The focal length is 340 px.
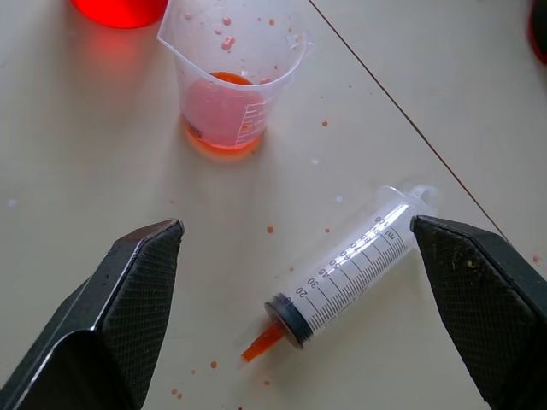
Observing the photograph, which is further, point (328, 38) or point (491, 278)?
point (328, 38)

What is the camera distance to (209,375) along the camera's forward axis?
0.217 meters

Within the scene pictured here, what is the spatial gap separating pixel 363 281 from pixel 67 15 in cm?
30.3

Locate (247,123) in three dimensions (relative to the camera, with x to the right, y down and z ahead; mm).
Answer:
(-14, -54, 225)

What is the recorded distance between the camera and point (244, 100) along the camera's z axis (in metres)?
0.193

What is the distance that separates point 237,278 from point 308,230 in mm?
64

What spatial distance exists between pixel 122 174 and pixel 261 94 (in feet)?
0.387

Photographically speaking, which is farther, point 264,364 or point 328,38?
point 328,38

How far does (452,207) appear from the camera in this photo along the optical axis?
0.942 ft

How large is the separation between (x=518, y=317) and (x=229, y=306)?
190 mm

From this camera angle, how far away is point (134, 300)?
6.7 cm

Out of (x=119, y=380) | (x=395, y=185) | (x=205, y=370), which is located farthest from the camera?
(x=395, y=185)

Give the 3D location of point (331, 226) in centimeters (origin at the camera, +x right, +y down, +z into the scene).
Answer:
(4.7, 1.7, 25.7)

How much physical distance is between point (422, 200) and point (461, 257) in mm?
222

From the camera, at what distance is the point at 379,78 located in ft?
1.025

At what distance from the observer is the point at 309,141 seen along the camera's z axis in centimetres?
27.6

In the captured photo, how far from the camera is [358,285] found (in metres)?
0.227

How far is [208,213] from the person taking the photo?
24.4 centimetres

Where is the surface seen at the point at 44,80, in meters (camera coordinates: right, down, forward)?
(-0.165, -0.091, 0.246)

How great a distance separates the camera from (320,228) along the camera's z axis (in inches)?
10.03

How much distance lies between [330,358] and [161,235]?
7.48 inches

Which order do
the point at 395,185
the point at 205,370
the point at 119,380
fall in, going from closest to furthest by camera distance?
the point at 119,380 → the point at 205,370 → the point at 395,185
